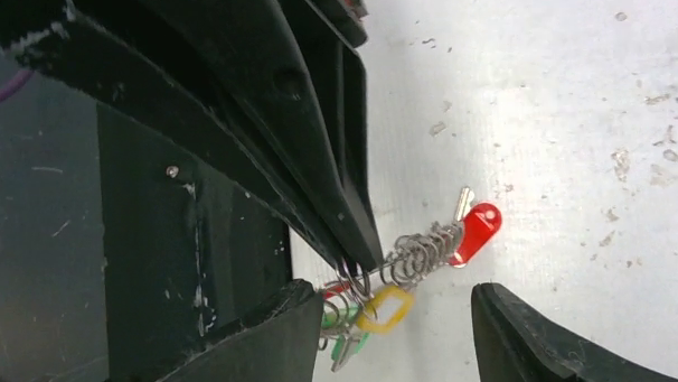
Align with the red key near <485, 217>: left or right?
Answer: The answer is right.
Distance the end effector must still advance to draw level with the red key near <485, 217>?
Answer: That'd be 132 millimetres.
